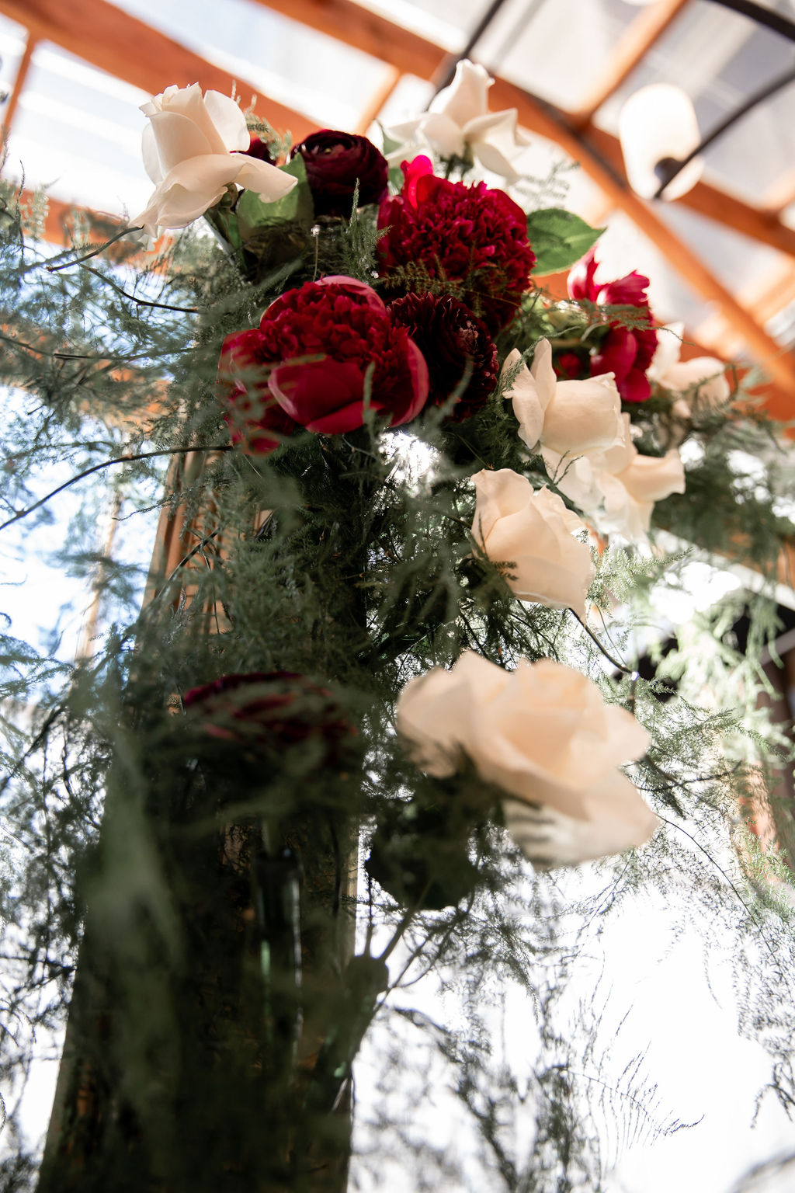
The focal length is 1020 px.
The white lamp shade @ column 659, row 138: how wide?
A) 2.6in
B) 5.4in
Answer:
B
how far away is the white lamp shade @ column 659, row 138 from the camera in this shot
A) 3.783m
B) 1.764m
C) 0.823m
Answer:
B
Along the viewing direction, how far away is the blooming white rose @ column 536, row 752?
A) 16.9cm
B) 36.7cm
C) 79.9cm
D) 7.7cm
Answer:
B
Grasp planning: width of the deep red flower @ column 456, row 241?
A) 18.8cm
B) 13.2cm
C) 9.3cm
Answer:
C
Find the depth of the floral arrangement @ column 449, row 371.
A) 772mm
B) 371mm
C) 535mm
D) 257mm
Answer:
C
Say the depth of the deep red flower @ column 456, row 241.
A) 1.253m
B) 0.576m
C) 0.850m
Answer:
B
